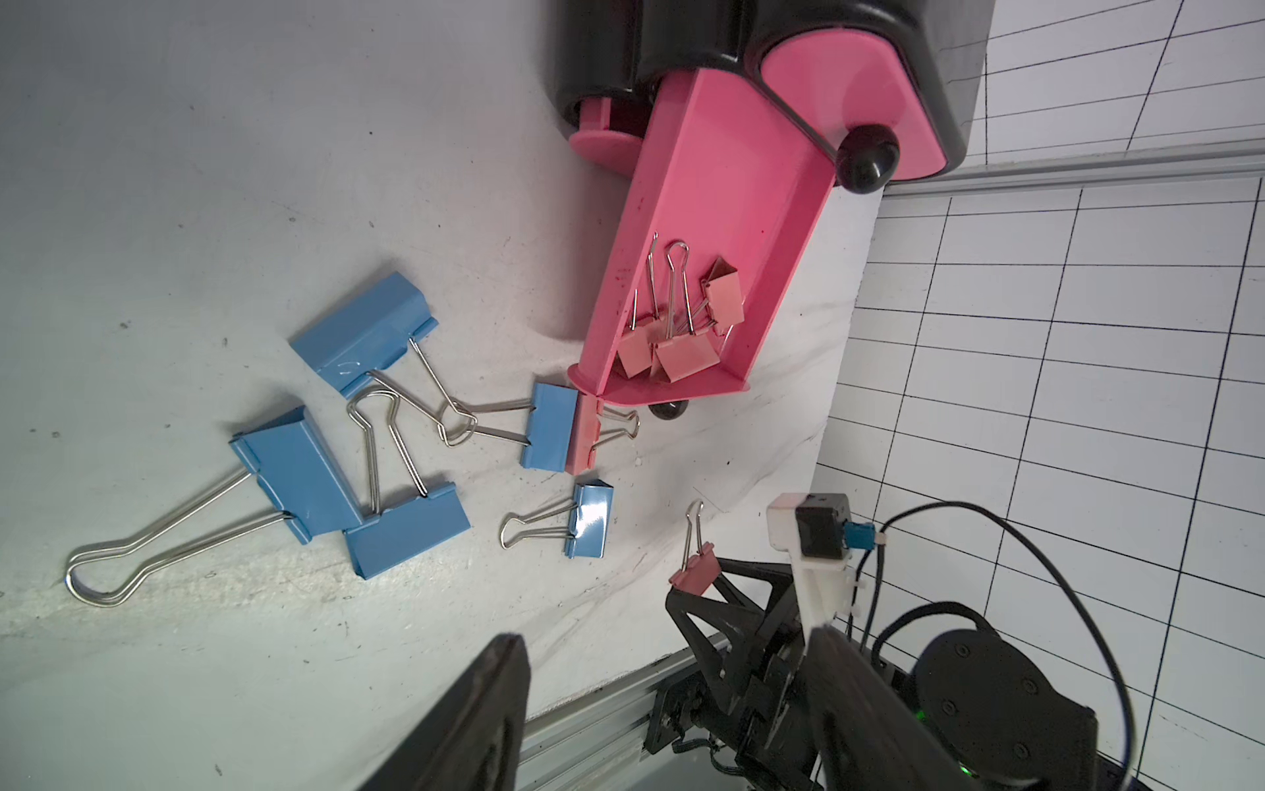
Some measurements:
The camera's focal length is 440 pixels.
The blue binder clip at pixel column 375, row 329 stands 0.7 inches high.
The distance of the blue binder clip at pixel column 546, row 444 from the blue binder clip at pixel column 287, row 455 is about 5.2 inches.
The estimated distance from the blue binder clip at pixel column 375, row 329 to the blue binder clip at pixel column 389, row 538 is 3.7 inches.
